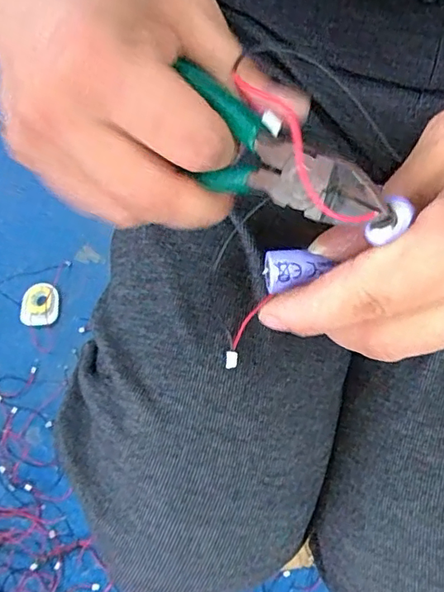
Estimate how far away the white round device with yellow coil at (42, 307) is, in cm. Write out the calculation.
Edge pixels: (39, 282), (39, 327)
Real size ≈ 6.1 cm
Size in the image = 327 - 282 = 45 px
Focal length ≈ 530 px
Distance = focal length * real size / size in the image = 530 * 6.1 / 45 = 71.8 cm
